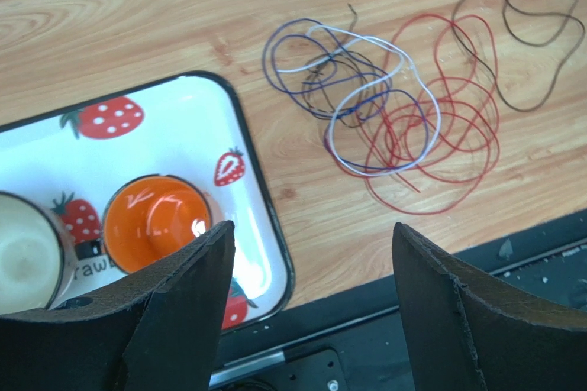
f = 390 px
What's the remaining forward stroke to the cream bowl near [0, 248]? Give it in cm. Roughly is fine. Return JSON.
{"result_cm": 10}

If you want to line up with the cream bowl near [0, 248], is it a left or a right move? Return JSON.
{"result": "left"}

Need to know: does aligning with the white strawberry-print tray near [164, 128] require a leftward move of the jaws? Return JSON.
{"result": true}

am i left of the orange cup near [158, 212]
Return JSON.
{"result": false}

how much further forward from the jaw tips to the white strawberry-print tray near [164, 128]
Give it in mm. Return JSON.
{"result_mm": 221}

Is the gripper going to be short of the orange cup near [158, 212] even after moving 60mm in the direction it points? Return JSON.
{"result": true}

